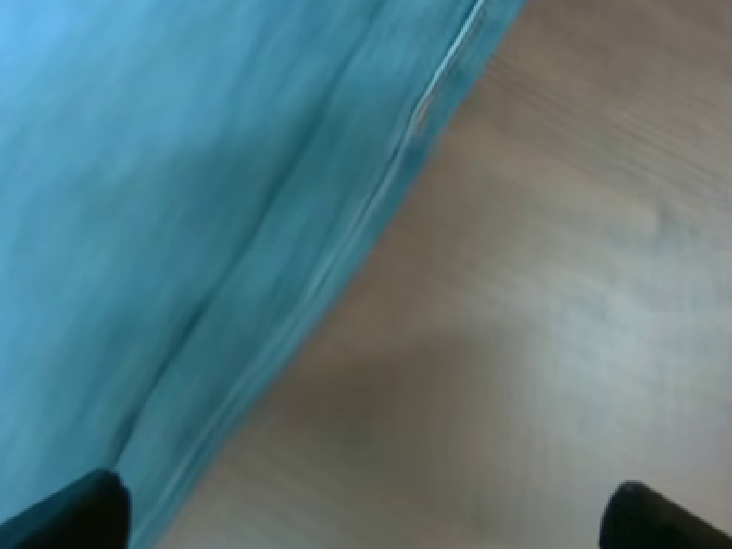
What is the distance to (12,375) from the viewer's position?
21.4 cm

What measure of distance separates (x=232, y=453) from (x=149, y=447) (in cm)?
3.0

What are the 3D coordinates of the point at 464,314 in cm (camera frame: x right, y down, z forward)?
(3.3, 1.3, 20.0)

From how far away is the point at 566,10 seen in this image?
7.82 inches

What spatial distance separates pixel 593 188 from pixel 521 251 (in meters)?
0.031

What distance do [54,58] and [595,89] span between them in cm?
18.7

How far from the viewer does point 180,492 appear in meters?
0.207

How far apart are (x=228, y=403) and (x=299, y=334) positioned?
1.35 inches

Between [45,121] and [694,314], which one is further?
[45,121]

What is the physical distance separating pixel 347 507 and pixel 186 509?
57 millimetres

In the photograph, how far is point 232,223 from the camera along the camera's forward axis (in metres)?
0.207

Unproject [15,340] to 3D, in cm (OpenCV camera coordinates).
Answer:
(-12.5, 2.4, 21.4)

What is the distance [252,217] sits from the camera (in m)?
0.207

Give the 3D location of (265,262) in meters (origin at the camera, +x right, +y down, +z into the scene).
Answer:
(-0.034, -0.004, 0.206)

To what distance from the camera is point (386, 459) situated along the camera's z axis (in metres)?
0.201

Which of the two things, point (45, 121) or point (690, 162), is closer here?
point (690, 162)

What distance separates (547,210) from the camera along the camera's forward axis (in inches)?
7.78

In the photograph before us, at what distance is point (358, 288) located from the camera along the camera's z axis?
0.203 m

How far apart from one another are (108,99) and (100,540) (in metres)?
0.169

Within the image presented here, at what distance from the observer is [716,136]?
0.193 m
